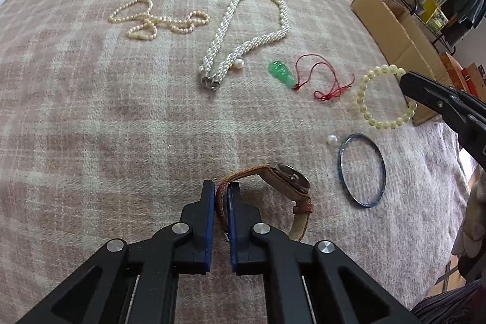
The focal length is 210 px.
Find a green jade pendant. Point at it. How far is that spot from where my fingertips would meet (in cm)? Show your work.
Where the fingertips would meet: pixel (218, 188), depth ~ 13.1 cm
Green jade pendant: pixel (280, 72), depth ~ 17.1 cm
Ahead = object depth - fingertip depth = 17.1 - 13.1 = 4.0 cm
Right of the fingertips ~ 5.3 cm
Down from the fingertips ~ -8.8 cm
Total distance = sqrt(ahead**2 + right**2 + down**2) = sqrt(4.0**2 + 5.3**2 + (-8.8)**2) = 11.0 cm
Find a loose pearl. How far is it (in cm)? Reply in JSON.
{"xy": [331, 139], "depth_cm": 15.2}
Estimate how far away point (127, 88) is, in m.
0.142
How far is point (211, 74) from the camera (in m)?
0.160
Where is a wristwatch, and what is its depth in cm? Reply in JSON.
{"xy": [290, 179], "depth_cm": 11.8}
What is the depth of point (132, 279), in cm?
5.7
